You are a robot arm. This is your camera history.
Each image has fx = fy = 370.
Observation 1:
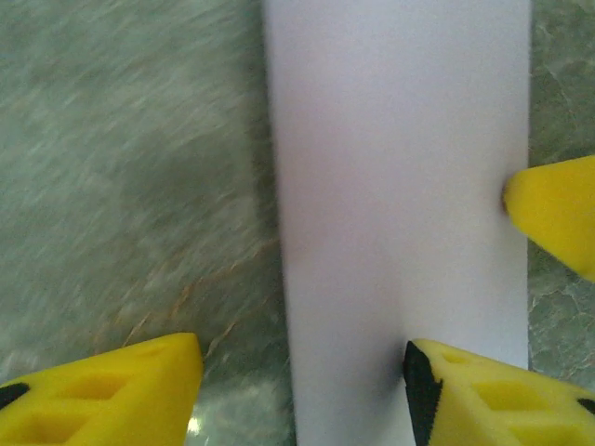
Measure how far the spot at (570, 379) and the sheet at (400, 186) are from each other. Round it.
4 inches
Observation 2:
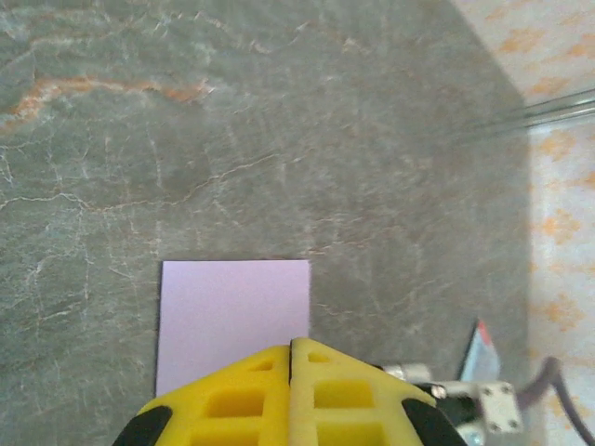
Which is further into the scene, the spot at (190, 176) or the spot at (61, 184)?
the spot at (190, 176)
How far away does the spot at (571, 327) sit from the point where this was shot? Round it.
22 inches
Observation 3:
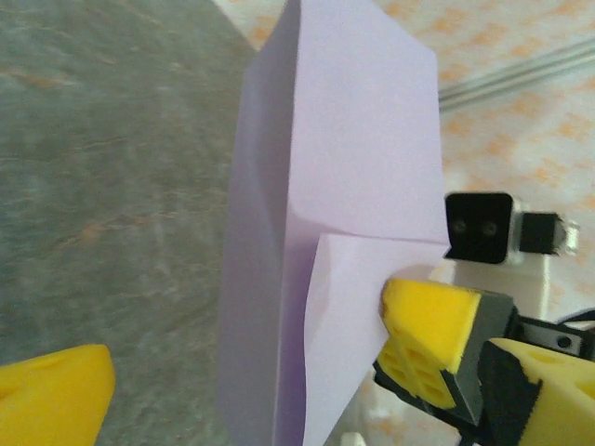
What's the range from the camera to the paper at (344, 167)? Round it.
5 inches
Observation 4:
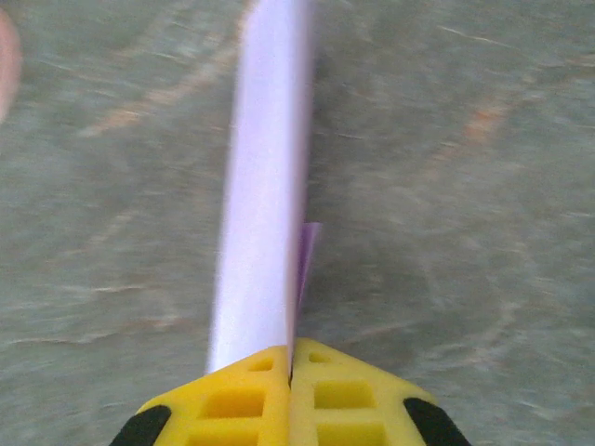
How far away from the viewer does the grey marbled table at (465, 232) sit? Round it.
6 inches
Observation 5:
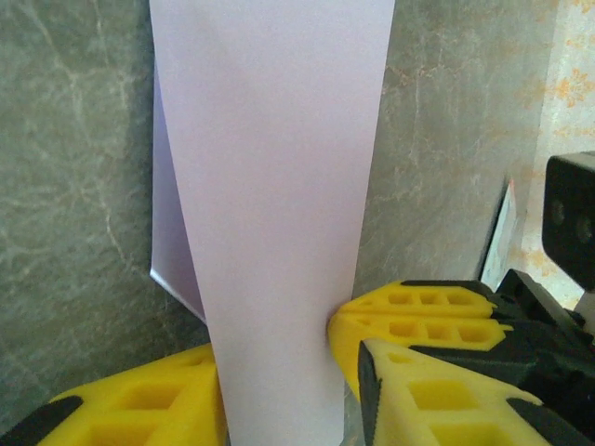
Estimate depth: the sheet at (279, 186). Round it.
5 inches
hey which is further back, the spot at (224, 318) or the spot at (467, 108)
the spot at (467, 108)
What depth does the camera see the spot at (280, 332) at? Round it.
5 inches
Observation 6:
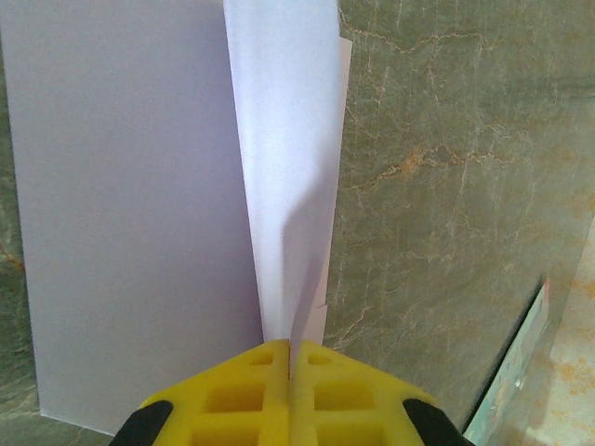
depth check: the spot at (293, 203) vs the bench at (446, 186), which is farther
the bench at (446, 186)
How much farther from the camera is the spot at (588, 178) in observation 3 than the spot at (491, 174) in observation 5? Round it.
11 inches
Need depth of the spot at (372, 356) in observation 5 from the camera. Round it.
3 inches
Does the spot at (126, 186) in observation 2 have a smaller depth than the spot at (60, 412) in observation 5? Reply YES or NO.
NO
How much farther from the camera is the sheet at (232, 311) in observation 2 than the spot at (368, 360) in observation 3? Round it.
2 inches
